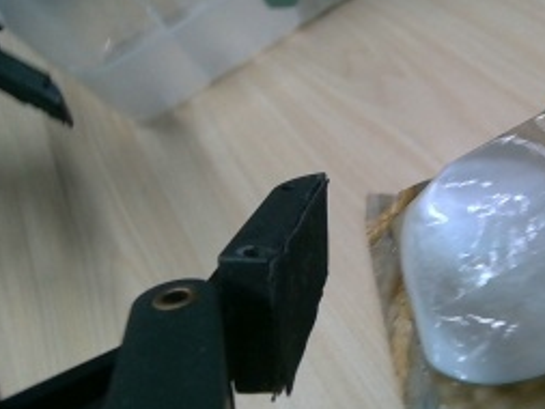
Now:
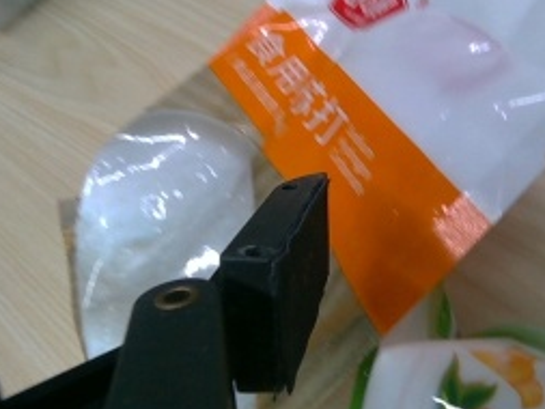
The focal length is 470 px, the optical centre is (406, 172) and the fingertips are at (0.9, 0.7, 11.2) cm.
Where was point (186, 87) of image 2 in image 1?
[534, 121]
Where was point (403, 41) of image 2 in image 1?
out of view
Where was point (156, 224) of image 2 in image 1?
[504, 246]
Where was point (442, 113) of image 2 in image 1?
out of view
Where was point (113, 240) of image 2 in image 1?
[461, 249]
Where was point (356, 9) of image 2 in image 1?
out of view
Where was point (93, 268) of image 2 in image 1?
[437, 271]
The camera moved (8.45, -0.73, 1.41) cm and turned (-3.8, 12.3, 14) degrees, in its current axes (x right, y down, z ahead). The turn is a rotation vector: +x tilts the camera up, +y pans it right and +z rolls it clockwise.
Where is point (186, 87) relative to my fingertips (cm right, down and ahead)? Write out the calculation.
Match in image 1: (534, 121)
Lens distortion: small
With the camera's turn undone = (534, 121) rotated by (3.8, -12.3, -14) degrees = (412, 75)
Parallax in x = 412 - 186 = 226 px
Pixels from centre = 412 - 406 = 6 px
Depth = (focal length · move right - pixels from centre · move ahead) / parallax = (470 · 8.45 - 6 · 1.41) / 226 = (3971.5 - 8.46) / 226 = 3963.04 / 226 = 17.5 cm
Right of the camera = (x - centre x) · depth / focal length = (186 - 406) · 17.5 / 470 = -8.2 cm
Down from the camera = (y - centre y) · depth / focal length = (87 - 172) · 17.5 / 470 = -3.2 cm
Offset = (right, down, depth) - fingertips = (-8.2, -3.2, 17.5) - (0.9, 0.7, 11.2) = (-9.1, -3.9, 6.3) cm
Between the fingers? no
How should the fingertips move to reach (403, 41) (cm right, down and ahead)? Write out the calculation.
Match in image 1: out of view, so can't triangulate
Estimated depth ≈ 15.0 cm
Right of the camera = (x - centre x) · depth / focal length = (403 - 406) · 15.0 / 470 = -0.1 cm
Down from the camera = (y - centre y) · depth / focal length = (41 - 172) · 15.0 / 470 = -4.2 cm
Offset = (right, down, depth) - fingertips = (-0.1, -4.2, 15.0) - (0.9, 0.7, 11.2) = (-1.0, -4.9, 3.8) cm
Between the fingers? no
